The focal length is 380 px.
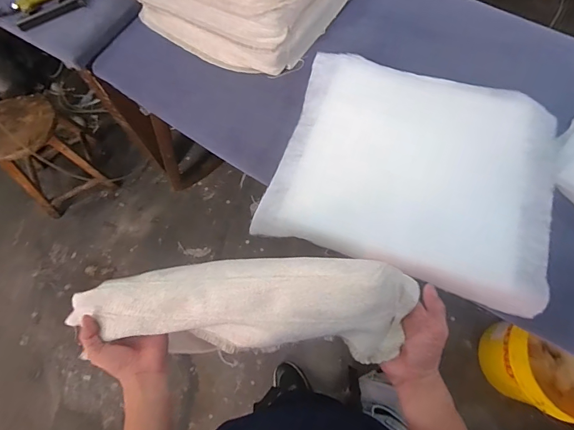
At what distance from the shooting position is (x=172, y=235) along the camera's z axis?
153.6 cm

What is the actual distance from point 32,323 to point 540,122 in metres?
1.705

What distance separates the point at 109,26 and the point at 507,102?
99.7cm

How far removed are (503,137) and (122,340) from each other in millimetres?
790

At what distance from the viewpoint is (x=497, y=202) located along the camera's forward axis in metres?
0.759

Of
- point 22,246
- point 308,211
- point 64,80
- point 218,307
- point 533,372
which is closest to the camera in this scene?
point 218,307

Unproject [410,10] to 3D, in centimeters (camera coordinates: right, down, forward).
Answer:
(33.3, -55.1, 100.7)

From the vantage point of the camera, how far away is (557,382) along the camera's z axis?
1.144 metres

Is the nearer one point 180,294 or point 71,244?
point 180,294

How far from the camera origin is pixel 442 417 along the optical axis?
454 millimetres

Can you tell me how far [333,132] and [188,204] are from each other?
92.1 cm

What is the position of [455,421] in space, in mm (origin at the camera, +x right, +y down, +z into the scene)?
(193, 236, 449)

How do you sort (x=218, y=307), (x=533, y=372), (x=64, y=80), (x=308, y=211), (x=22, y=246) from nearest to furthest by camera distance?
(x=218, y=307) < (x=308, y=211) < (x=533, y=372) < (x=22, y=246) < (x=64, y=80)

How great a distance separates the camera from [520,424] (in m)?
1.320

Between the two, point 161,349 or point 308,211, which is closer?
point 161,349

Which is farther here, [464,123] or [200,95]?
[200,95]

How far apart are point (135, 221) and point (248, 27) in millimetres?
989

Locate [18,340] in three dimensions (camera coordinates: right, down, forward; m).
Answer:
(-0.982, 0.460, 1.440)

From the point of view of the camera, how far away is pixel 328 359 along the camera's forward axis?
138.5 centimetres

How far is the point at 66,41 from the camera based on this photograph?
1000mm

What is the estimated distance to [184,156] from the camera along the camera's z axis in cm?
163.9

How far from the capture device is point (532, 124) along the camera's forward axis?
78.2 cm

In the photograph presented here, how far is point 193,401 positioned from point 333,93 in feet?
3.682
